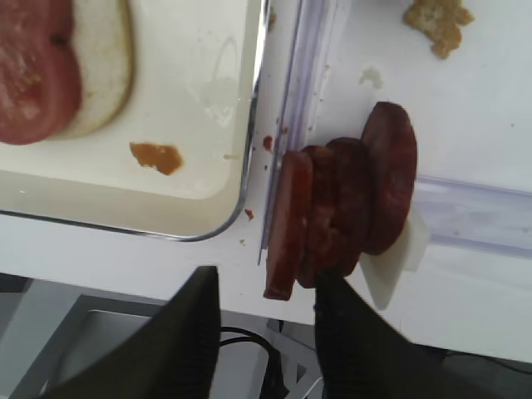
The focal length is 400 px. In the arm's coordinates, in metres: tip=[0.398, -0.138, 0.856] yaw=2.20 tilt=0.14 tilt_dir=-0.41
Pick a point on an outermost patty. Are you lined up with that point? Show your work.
Outermost patty: pixel (286, 221)
Going straight down, the gripper lands at: (275, 253)
Error right in the image ≈ 0.003 m
Error up in the image ≈ 0.011 m
Image right, in the arm's axes = (cos(yaw), sin(yaw)) = (cos(2.20), sin(2.20)) = (-0.589, 0.808)
Image up, in the arm's axes = (-sin(yaw), cos(yaw)) = (-0.808, -0.589)
Move = error right × image right + error up × image up = 0.003 × (-0.589, 0.808) + 0.011 × (-0.808, -0.589) = (-0.011, -0.004) m
New position = tip + move = (0.398, -0.138) + (-0.011, -0.004) = (0.387, -0.142) m
Distance to move = √((-0.011)² + (-0.004)²) = 0.012 m
Lined up (within 0.02 m)? 0.012 < 0.02, so yes
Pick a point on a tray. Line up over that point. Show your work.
Tray: pixel (209, 108)
Going straight down, the gripper lands at: (275, 253)
Error right in the image ≈ -0.039 m
Error up in the image ≈ 0.032 m
Image right, in the arm's axes = (cos(yaw), sin(yaw)) = (cos(2.20), sin(2.20)) = (-0.589, 0.808)
Image up, in the arm's axes = (-sin(yaw), cos(yaw)) = (-0.808, -0.589)
Move = error right × image right + error up × image up = -0.039 × (-0.589, 0.808) + 0.032 × (-0.808, -0.589) = (-0.003, -0.050) m
New position = tip + move = (0.398, -0.138) + (-0.003, -0.050) = (0.395, -0.188) m
Distance to move = √((-0.003)² + (-0.050)²) = 0.050 m
Lined up before moving (within 0.02 m)? 0.050 ≥ 0.02, so no
